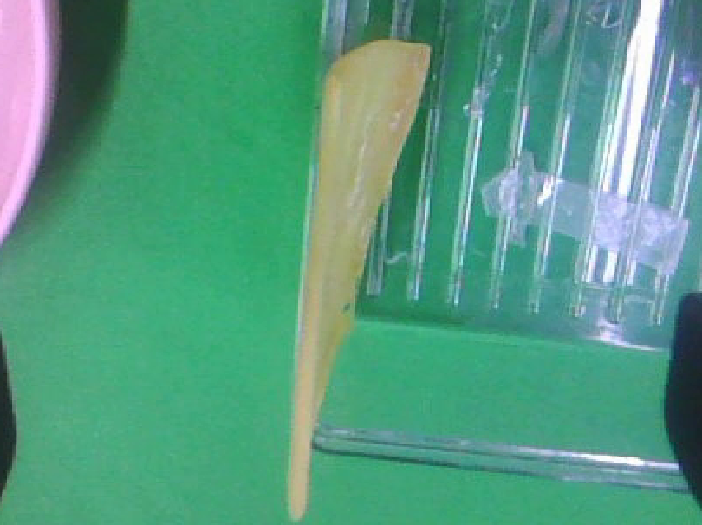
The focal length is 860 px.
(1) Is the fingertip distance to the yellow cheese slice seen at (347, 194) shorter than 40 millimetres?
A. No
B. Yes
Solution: A.
